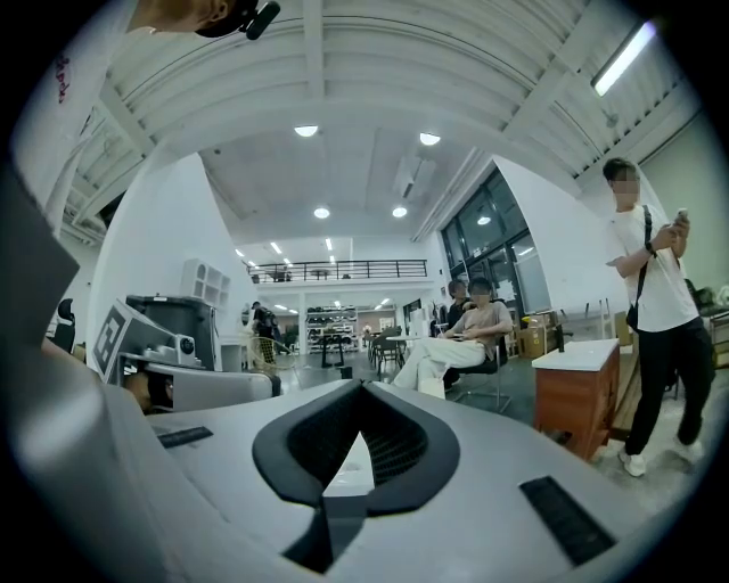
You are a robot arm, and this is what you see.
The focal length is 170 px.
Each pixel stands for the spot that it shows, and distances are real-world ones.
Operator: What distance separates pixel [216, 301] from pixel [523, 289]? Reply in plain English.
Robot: The distance is about 631 cm.
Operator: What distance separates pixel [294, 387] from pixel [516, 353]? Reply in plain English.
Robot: The distance is about 387 cm.
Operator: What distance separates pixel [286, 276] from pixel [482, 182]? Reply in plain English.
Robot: The distance is about 728 cm.
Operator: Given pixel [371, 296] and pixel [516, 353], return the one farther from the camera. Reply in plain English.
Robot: Pixel [371, 296] is deeper.
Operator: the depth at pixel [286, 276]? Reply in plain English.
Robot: The camera is 635 cm from pixel [286, 276].
